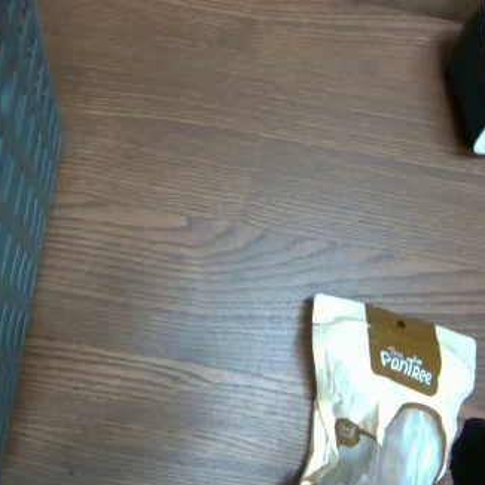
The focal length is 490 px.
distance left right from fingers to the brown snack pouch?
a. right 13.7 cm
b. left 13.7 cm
a
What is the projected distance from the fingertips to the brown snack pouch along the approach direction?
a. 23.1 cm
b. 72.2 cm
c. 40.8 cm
a
